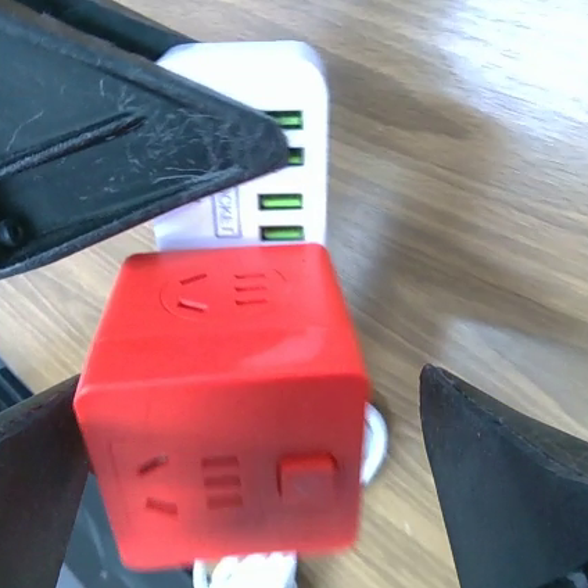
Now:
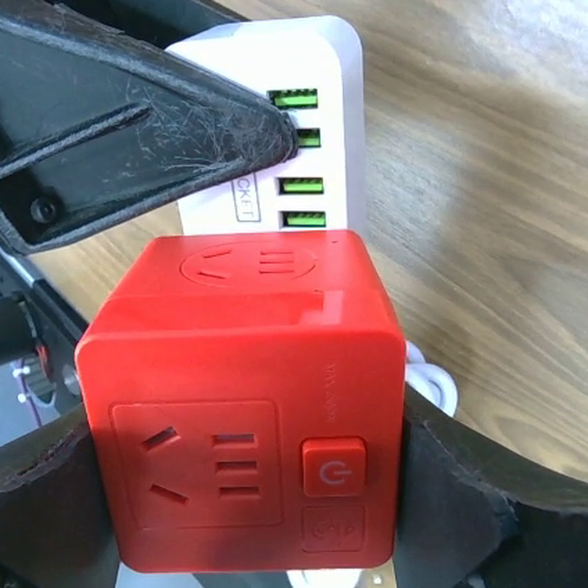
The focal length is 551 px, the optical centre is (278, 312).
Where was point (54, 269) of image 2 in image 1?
[15, 356]
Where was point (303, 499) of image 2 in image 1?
moved
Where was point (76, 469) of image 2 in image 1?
on the gripper
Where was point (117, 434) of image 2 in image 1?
moved
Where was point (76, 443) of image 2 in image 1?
on the gripper
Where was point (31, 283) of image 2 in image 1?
out of view
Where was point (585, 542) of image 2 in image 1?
on the gripper
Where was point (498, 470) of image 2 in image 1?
on the gripper
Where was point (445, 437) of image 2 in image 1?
on the gripper
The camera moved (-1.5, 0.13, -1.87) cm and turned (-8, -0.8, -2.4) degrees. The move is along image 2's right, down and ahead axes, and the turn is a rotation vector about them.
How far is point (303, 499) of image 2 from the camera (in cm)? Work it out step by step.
Same point in image 1: it moved, so can't triangulate
Estimated depth ≈ 10.9 cm
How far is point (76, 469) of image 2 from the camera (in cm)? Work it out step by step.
Same point in image 1: it moves with the camera, so can't triangulate
Estimated depth ≈ 9.6 cm
